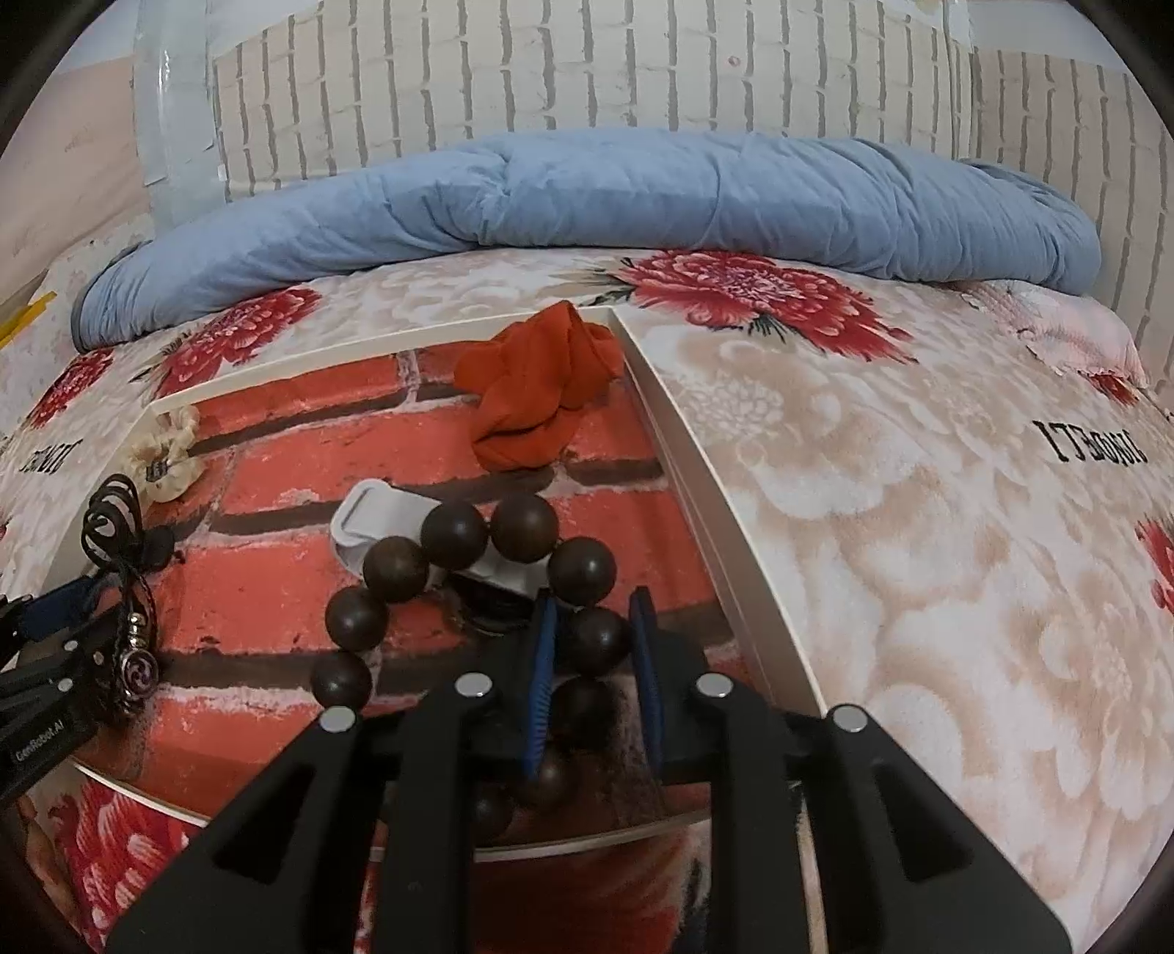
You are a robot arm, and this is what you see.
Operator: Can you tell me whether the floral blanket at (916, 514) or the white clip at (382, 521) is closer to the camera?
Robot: white clip
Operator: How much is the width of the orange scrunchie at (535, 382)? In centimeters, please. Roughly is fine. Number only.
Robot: 7
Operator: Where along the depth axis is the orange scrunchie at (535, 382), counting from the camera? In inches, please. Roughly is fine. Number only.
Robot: 6
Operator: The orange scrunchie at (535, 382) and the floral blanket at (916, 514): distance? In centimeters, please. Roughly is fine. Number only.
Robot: 17
